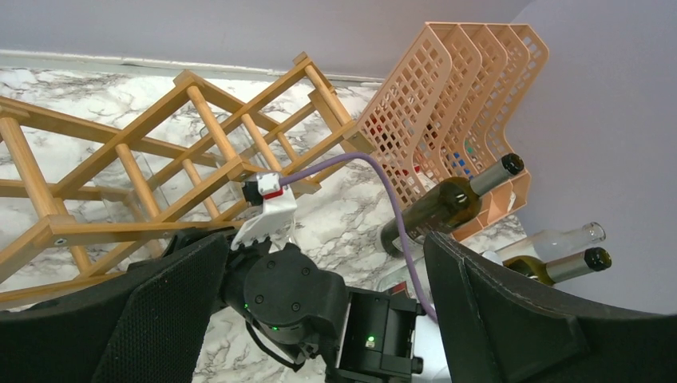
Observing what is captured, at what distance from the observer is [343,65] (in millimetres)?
805

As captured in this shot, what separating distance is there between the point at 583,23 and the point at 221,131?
79.8 centimetres

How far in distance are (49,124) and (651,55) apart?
0.92 meters

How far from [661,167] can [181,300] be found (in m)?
0.85

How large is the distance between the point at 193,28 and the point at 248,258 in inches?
18.51

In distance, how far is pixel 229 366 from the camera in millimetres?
459

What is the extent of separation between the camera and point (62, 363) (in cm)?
6.0

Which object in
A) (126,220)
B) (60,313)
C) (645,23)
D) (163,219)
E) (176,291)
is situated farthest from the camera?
(645,23)

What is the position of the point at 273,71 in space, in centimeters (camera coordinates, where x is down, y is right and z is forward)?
(-26.7, -14.7, 74.2)

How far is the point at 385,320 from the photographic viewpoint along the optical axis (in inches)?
11.83

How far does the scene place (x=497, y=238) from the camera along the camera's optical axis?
0.78 metres

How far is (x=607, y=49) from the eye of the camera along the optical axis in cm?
69.5

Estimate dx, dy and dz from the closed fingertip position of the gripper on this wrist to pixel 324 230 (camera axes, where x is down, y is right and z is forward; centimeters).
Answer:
(4.2, -2.3, 46.5)

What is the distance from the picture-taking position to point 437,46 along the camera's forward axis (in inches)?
20.90

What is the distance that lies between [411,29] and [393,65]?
0.10 m

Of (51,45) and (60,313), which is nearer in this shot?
(60,313)

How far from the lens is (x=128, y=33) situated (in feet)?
1.88

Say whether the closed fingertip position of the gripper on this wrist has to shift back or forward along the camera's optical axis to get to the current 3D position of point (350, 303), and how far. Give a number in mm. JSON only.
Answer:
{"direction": "forward", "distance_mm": 167}

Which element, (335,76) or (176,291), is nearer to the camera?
(176,291)

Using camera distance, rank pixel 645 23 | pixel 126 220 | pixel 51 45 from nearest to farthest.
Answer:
pixel 126 220
pixel 51 45
pixel 645 23

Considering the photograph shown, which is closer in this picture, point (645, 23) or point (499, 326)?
point (499, 326)

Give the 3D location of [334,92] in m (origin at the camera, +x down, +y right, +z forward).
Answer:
(-0.136, -0.010, 0.457)

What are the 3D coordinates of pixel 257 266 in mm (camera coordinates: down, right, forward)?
(53, -64, 262)

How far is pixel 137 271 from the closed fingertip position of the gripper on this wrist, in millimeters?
72

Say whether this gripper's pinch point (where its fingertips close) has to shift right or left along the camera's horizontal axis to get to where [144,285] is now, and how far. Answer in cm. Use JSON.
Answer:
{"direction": "left", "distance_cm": 4.3}

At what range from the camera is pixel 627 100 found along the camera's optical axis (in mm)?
676

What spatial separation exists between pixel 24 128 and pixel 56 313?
23.42 inches
